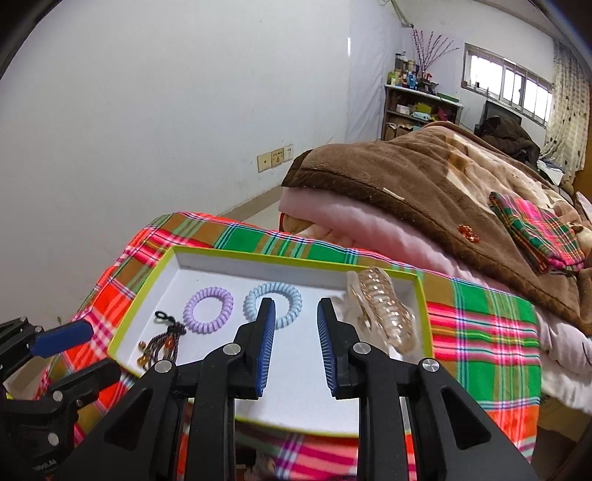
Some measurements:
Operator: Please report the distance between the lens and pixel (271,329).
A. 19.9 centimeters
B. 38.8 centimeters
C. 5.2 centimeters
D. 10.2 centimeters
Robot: D. 10.2 centimeters
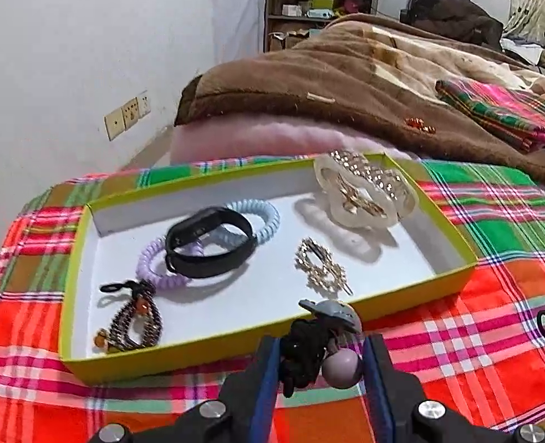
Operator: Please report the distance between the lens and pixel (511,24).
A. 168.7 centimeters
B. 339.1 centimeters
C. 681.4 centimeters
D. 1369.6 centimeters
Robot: A. 168.7 centimeters
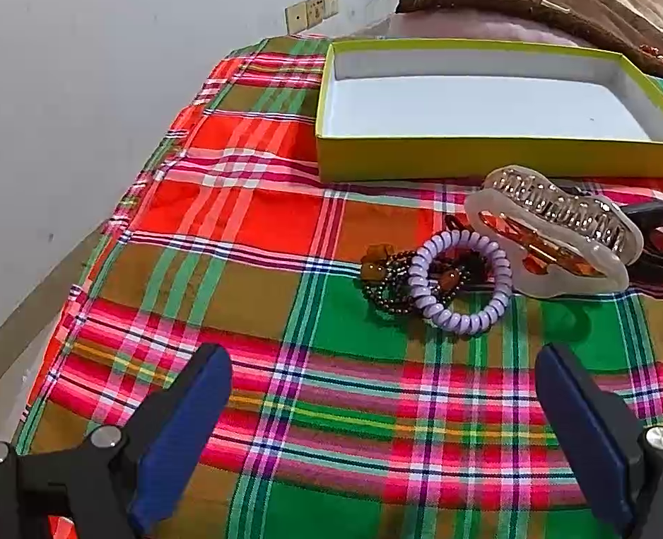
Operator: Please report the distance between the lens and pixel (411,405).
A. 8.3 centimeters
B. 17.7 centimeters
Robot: B. 17.7 centimeters
